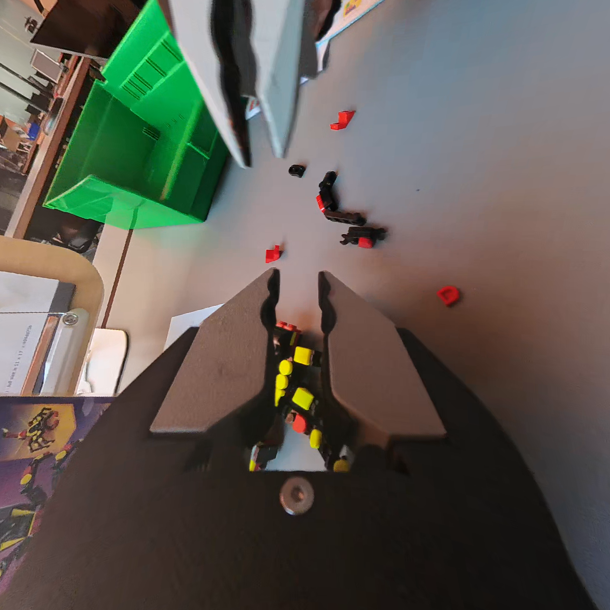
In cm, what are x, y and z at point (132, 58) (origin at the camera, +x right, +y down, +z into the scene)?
(-22.3, -31.7, 35.0)

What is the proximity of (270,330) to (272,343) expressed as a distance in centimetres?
1.4

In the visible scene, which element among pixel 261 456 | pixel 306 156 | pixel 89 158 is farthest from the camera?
pixel 89 158

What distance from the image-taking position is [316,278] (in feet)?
0.604

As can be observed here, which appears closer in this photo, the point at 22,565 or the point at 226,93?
the point at 22,565

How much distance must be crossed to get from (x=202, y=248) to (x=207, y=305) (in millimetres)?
70

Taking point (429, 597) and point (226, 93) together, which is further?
point (226, 93)

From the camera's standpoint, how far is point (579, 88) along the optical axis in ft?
0.398

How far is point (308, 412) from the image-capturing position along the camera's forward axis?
0.487ft

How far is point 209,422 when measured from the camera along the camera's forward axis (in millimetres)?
66

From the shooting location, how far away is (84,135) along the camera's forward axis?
1.358 feet

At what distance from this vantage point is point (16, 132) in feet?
14.245

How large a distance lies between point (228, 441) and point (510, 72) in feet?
0.673

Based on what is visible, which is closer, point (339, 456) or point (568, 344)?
point (568, 344)

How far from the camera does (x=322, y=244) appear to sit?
189 millimetres

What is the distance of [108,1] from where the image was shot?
0.567m

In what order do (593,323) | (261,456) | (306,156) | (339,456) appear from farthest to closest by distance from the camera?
(306,156) > (261,456) > (339,456) > (593,323)

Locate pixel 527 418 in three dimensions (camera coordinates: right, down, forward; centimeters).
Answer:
(8.1, 4.1, 10.6)

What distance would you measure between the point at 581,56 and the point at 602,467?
166 millimetres

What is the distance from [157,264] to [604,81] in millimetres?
386

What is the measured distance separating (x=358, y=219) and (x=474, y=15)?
134 millimetres

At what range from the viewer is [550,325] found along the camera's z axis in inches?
4.26

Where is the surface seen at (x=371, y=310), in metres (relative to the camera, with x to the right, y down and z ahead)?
(0.024, 0.002, 0.102)
